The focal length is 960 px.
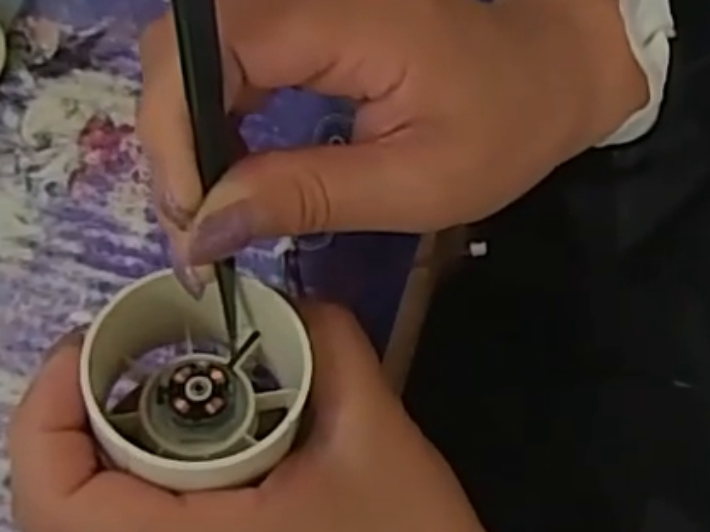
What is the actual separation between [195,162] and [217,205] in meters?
0.010

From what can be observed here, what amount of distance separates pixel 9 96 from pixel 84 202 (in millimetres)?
46

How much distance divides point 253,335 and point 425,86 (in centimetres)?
8.8

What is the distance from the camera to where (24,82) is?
0.343 metres

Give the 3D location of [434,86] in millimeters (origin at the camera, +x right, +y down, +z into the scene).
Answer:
(18, -40, 217)

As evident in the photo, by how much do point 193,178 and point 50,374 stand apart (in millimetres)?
63

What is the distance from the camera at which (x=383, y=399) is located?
0.259 metres

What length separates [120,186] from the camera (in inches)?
12.92

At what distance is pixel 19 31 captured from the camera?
0.346 meters

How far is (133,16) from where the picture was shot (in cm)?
34.1

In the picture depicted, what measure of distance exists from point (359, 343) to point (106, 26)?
0.153 m

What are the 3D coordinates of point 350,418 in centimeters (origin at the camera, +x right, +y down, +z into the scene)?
(0.0, 3.9, 25.0)

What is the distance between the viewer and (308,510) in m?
0.235

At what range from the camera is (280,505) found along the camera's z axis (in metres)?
0.234

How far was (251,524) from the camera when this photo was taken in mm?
230

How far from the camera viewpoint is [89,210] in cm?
32.8

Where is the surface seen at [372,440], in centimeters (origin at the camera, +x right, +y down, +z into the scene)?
(0.5, 4.5, 25.1)
